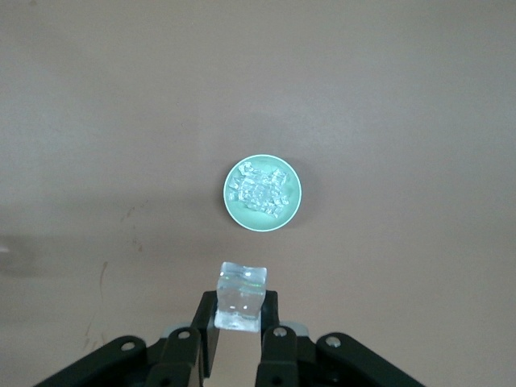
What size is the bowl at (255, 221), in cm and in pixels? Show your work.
Real size: about 13.7 cm
Opposite edges: (223, 193), (301, 193)
Size in the image = 301 - 223 = 78 px
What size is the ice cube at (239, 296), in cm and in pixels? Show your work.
Real size: about 3.2 cm
Opposite edges: (236, 329), (243, 266)
Size in the image = sqrt((243 - 236)^2 + (329 - 266)^2) = 63 px
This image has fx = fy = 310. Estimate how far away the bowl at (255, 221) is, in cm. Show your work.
Distance = focal length * real size / size in the image = 310 * 13.7 / 78 = 54.4 cm
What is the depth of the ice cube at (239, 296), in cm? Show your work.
Distance = focal length * real size / size in the image = 310 * 3.2 / 63 = 15.7 cm
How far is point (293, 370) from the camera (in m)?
0.091
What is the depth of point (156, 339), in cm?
63.0
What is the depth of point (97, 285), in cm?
61.4
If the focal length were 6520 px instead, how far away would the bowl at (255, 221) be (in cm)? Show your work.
Distance = focal length * real size / size in the image = 6520 * 13.7 / 78 = 1145.2 cm
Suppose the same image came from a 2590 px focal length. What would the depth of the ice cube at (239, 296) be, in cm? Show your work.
Distance = focal length * real size / size in the image = 2590 * 3.2 / 63 = 131.6 cm
